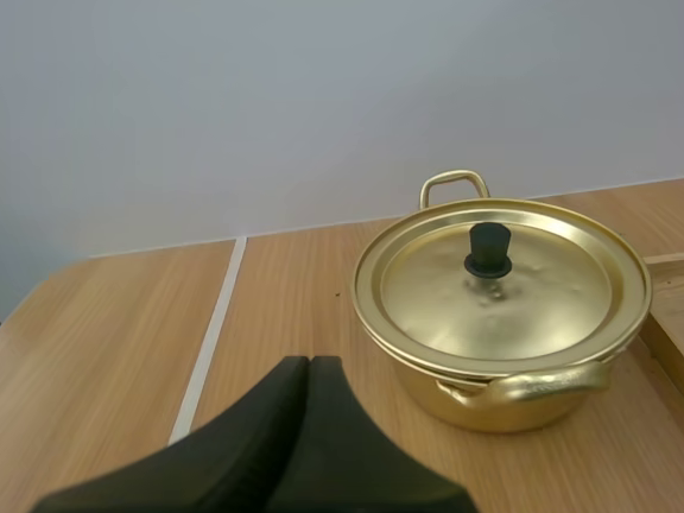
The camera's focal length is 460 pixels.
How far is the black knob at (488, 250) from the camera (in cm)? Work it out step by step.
True size ≈ 3.2 cm
Edges: (488, 222), (488, 278)
Size in pixels = 278 - 222 = 56 px
Distance = focal length × true size / size in pixels = 460 × 3.2 / 56 = 26.3 cm
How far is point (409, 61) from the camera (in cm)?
40.1
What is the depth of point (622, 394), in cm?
28.0
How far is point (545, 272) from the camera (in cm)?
27.0
